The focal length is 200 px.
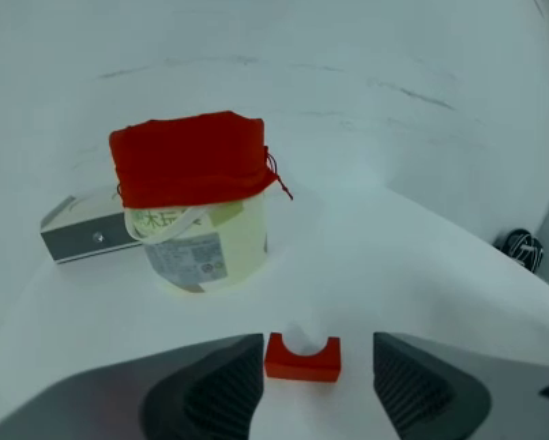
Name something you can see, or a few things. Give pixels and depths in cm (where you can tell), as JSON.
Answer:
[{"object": "container", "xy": [198, 207], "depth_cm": 19.7}, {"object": "small red arch-shaped block", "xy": [301, 363], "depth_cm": 13.4}, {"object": "flat grey box", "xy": [93, 232]}]

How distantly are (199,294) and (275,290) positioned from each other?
0.307 feet

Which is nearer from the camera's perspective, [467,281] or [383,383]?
[383,383]

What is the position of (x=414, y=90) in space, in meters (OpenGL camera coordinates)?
(0.405, 0.413, -0.485)

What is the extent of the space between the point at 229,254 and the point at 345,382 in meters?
0.177

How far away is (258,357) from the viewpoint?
0.090 metres

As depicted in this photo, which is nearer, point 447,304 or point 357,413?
point 357,413

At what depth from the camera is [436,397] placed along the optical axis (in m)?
0.034

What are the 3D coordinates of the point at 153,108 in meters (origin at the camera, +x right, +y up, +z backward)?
(-0.251, 0.225, -0.380)

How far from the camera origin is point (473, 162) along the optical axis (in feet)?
2.260

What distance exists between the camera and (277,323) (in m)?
0.200

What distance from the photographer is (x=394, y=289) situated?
0.742 feet

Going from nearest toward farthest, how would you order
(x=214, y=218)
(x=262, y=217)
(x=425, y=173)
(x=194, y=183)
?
(x=194, y=183)
(x=214, y=218)
(x=262, y=217)
(x=425, y=173)

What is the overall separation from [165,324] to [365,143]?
0.599 metres

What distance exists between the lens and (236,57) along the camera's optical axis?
14.82 inches

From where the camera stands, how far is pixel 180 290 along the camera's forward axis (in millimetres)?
246

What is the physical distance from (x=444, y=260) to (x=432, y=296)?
0.347 feet

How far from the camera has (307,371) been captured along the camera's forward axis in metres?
0.133
